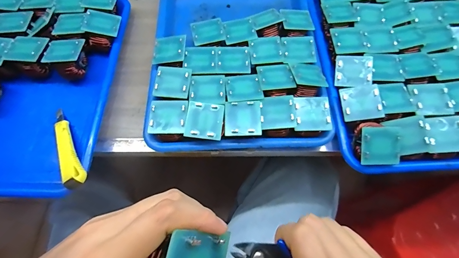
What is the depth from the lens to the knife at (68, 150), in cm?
33.0
